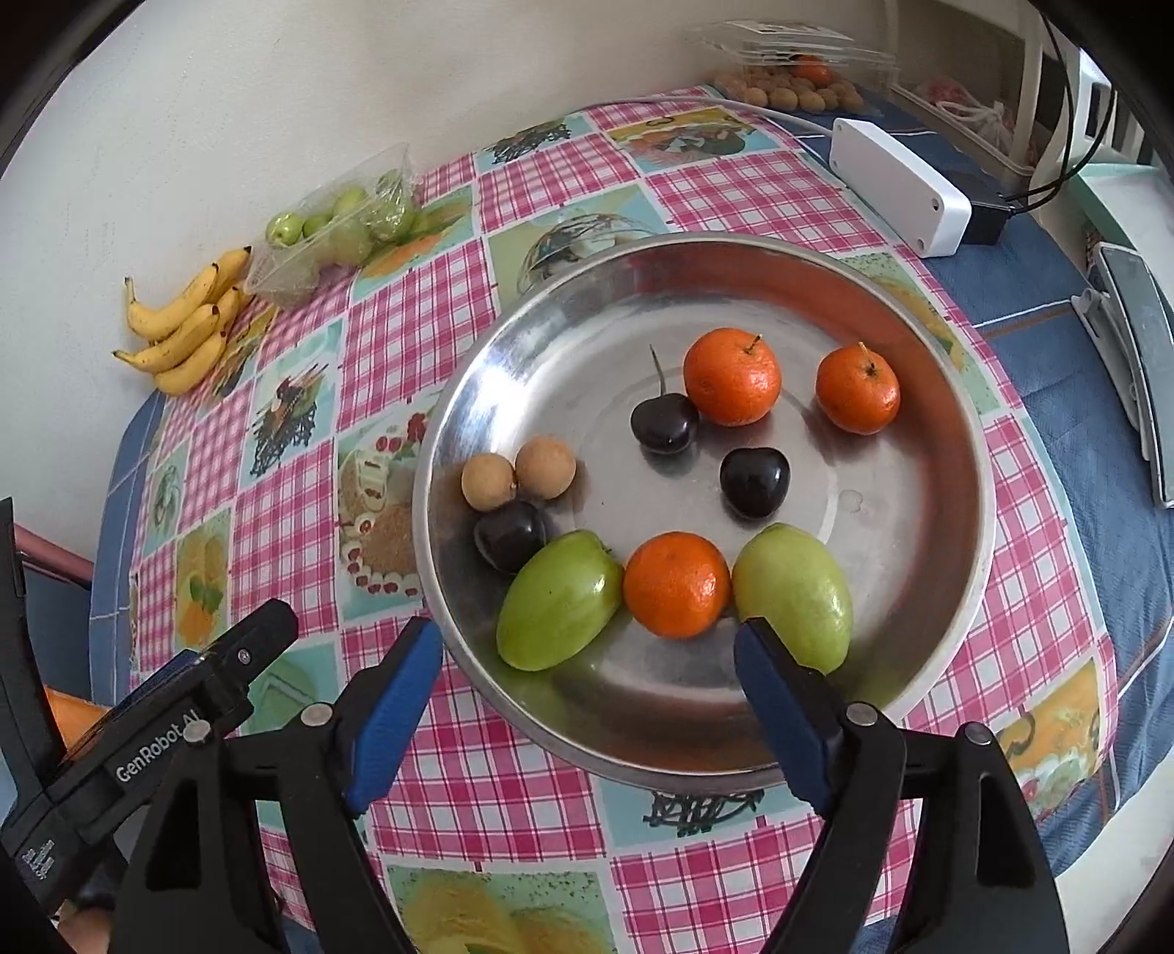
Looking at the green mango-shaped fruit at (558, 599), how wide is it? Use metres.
~0.036 m
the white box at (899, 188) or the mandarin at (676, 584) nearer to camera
the mandarin
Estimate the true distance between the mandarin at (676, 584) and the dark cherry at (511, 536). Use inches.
~2.7 in
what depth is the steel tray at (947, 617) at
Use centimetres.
~11.3 cm
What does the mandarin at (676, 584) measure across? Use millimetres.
~37 mm
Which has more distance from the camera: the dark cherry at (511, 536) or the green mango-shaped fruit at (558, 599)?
the dark cherry
